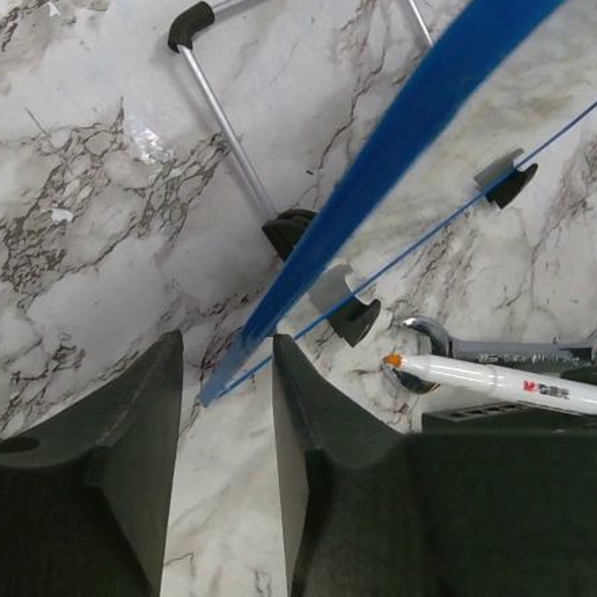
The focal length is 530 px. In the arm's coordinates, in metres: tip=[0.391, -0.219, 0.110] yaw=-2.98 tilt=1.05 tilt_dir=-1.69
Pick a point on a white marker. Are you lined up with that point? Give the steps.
White marker: pixel (548, 393)
Going straight down, the gripper lands at: (145, 343)
Gap right in the picture ≈ 0.092 m
Gap up in the picture ≈ -0.015 m
Picture right, in the arm's axes = (cos(yaw), sin(yaw)) = (cos(-2.98), sin(-2.98)) = (-0.987, -0.161)
Picture up, in the arm's axes = (-sin(yaw), cos(yaw)) = (0.161, -0.987)
Move = gap right · picture right + gap up · picture up = 0.092 · (-0.987, -0.161) + (-0.015) · (0.161, -0.987) = (-0.093, 0.000) m
Goal = tip + move = (0.391, -0.219) + (-0.093, 0.000) = (0.298, -0.219) m
Length of the move = √((-0.093)² + 0.000²) = 0.093 m
Lined up (within 0.02 m)? 0.093 ≥ 0.02, so no
